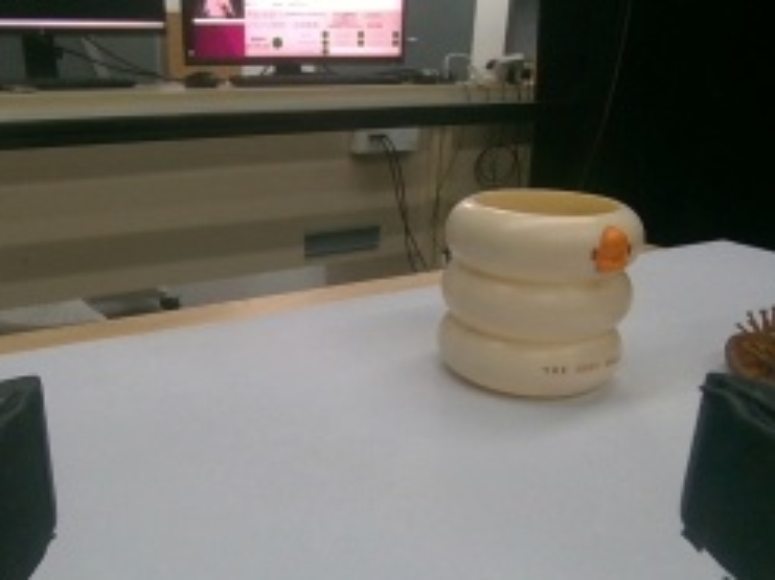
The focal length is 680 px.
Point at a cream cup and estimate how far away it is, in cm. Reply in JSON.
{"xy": [541, 296], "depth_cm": 34.7}
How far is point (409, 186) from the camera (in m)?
1.711
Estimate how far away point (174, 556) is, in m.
0.256
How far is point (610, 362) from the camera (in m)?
0.372
